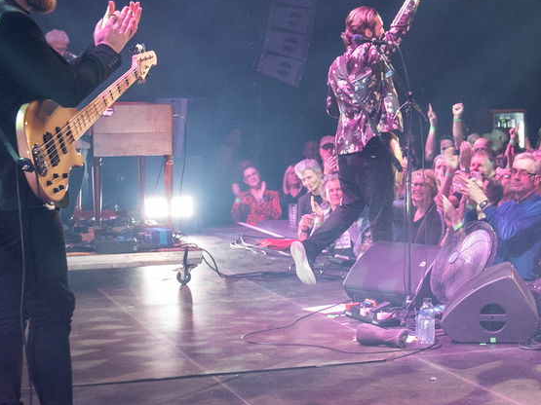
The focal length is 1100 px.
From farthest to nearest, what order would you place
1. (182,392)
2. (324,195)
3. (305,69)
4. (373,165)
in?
(305,69), (324,195), (373,165), (182,392)

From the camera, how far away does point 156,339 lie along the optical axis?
5.91m

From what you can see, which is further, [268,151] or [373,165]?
[268,151]

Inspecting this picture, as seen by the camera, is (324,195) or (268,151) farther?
(268,151)

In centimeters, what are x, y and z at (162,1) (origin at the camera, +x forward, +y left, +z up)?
(1223, 120, 225)

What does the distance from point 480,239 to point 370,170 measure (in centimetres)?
120

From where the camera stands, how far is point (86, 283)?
7964 millimetres

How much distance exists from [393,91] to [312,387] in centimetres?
266

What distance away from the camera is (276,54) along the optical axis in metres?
12.3

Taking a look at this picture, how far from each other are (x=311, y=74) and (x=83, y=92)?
8.98m

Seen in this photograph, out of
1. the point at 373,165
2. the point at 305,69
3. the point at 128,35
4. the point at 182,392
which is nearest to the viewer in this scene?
the point at 128,35

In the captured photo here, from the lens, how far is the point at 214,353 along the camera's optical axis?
5530mm

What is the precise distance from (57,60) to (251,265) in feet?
18.2

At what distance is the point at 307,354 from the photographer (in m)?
5.47

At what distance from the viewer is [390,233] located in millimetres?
7315

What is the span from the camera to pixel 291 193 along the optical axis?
11.5 m

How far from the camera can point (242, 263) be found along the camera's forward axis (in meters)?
9.00

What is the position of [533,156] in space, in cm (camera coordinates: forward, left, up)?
(645, -157, 28)

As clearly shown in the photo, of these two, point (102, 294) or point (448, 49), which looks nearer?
point (102, 294)

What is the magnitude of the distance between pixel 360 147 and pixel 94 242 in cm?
311

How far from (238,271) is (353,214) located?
5.00 feet

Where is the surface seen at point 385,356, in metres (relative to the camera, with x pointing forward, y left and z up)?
(5.39, -0.57, -0.76)

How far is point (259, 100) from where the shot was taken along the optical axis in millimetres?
12601
